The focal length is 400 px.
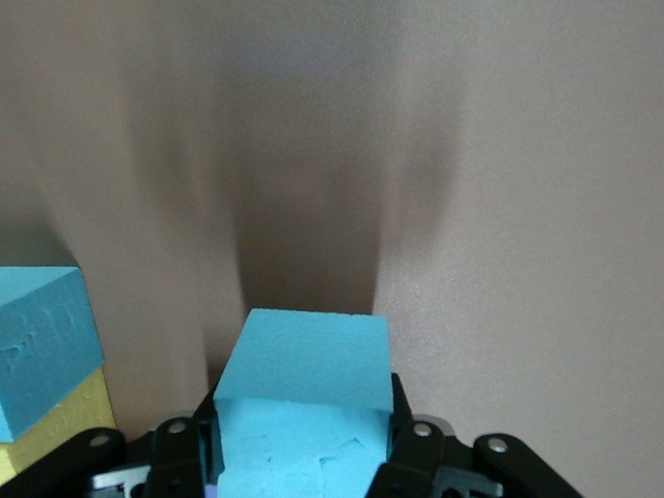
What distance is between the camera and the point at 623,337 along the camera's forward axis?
0.636 ft

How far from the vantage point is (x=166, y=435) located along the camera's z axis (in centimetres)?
11.1

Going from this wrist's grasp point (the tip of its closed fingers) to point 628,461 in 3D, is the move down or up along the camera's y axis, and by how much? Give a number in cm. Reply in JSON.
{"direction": "down", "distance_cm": 5.0}

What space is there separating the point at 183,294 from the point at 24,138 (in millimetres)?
104

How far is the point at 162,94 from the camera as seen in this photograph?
17.7 centimetres

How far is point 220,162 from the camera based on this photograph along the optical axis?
185mm

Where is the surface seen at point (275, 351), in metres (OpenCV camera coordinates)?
(-0.022, 0.036, 0.148)

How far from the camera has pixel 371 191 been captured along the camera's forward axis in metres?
0.18

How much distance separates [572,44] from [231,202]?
157mm

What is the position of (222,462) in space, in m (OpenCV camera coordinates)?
(-0.037, 0.068, 0.130)

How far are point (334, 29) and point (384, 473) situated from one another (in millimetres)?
159

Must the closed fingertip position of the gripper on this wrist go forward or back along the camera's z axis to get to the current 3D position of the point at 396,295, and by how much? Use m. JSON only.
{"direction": "forward", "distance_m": 0.033}

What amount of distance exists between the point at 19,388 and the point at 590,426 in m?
0.28

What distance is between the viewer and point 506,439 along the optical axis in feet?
0.35

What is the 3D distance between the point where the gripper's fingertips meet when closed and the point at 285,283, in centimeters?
6.2

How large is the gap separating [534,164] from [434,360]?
0.347ft

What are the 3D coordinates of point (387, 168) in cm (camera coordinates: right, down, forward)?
(2.3, -3.8, 17.9)

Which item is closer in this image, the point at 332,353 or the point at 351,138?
the point at 332,353

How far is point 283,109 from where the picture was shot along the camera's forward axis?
0.17 metres

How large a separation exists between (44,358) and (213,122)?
0.449 ft

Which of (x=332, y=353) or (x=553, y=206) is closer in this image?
(x=332, y=353)

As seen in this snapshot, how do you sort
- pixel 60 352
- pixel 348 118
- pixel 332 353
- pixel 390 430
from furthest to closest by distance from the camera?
1. pixel 60 352
2. pixel 348 118
3. pixel 332 353
4. pixel 390 430

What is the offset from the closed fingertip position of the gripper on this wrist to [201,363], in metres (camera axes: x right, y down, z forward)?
(-0.063, -0.002, 0.057)

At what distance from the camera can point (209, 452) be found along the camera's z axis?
4.82 inches

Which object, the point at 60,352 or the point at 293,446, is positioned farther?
the point at 60,352

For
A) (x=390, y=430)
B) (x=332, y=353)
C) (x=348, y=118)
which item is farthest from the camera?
(x=348, y=118)

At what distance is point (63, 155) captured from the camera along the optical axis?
0.624 feet
